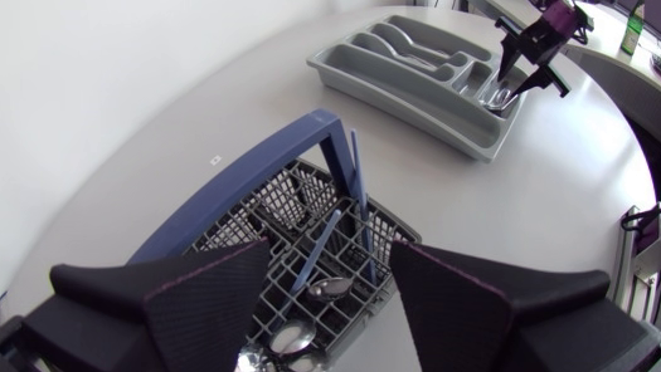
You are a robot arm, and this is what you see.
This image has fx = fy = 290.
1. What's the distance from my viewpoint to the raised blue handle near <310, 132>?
Around 0.148 m
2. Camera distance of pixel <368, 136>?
Around 0.431 m
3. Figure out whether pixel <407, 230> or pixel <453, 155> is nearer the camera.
Pixel <407, 230>
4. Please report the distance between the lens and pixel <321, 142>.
Around 0.173 m
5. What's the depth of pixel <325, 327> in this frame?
Around 0.170 m
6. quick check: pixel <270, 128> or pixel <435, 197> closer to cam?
Pixel <435, 197>
